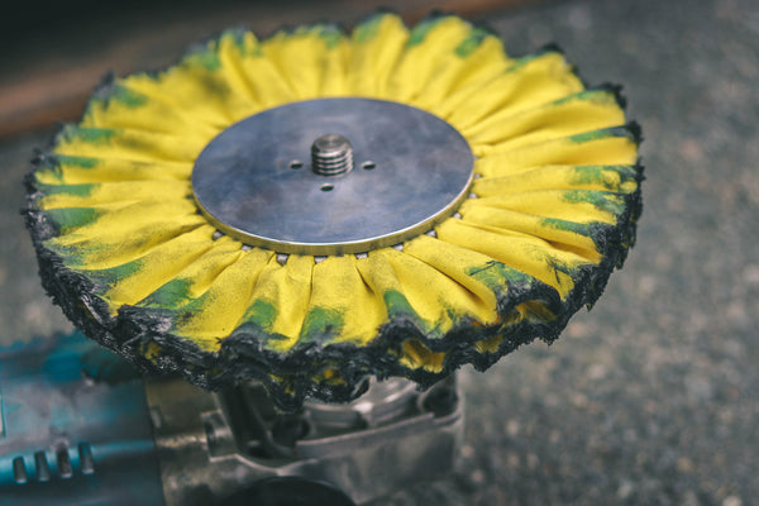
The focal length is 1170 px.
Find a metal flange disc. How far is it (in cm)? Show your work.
Location: (332, 176)
Edge pixels: (192, 186), (473, 163)
Size in the image = sqrt((473 - 192)^2 + (186 - 163)^2) = 282 px
True size ≈ 10.0 cm
Depth = focal length * true size / size in the image = 1170 * 10.0 / 282 = 41.5 cm
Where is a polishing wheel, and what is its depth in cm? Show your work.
Location: (334, 205)
Edge pixels: (30, 230), (638, 180)
Size in the image = sqrt((638 - 30)^2 + (230 - 180)^2) = 610 px
True size ≈ 21.1 cm
Depth = focal length * true size / size in the image = 1170 * 21.1 / 610 = 40.5 cm
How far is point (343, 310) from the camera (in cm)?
36.4
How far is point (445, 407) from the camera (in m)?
0.444
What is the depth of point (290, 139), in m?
0.440
